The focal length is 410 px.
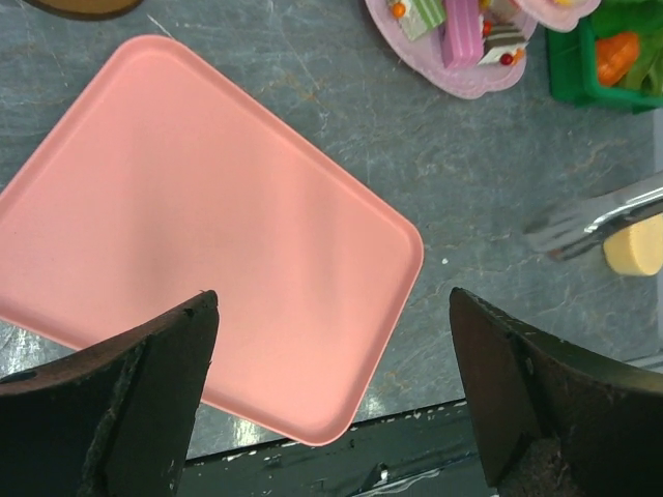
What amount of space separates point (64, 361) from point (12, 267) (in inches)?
8.79

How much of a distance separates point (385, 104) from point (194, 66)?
18.3 centimetres

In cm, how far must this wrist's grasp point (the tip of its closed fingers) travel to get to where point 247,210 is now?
19.9

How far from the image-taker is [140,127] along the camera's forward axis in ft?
0.95

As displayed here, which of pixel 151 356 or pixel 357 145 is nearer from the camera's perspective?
pixel 151 356

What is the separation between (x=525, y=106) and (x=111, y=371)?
547 mm

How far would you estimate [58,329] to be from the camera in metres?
0.26

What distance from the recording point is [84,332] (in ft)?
0.89

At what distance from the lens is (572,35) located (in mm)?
490

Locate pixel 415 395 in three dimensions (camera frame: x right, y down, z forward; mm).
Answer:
(79, 148, 411)

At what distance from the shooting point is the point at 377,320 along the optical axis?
38.6 centimetres

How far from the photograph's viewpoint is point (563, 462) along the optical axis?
0.242ft

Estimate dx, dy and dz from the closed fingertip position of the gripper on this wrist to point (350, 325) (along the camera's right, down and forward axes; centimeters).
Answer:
(1.4, 5.0, 22.3)

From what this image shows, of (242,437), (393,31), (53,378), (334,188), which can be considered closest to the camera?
(53,378)

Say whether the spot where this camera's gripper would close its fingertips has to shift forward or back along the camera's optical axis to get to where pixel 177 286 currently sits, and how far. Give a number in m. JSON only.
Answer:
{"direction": "forward", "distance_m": 0.153}

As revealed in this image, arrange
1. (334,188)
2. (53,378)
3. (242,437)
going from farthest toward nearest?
(334,188) → (242,437) → (53,378)

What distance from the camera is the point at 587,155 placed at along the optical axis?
567 mm

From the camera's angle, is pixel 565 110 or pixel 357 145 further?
pixel 565 110

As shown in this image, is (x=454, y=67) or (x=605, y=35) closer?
(x=454, y=67)

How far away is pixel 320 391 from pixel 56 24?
33.8cm

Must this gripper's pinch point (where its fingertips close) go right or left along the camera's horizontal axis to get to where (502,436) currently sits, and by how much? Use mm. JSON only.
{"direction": "right", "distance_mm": 44}

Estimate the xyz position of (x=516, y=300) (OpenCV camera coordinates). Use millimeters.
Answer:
(216, 62, 488)

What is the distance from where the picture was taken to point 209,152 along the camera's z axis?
31.5cm

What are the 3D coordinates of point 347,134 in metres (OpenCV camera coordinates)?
(0.009, -0.108, 0.379)

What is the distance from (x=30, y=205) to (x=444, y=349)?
1.250 ft

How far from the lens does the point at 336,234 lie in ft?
1.20

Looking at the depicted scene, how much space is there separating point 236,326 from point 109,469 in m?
0.24
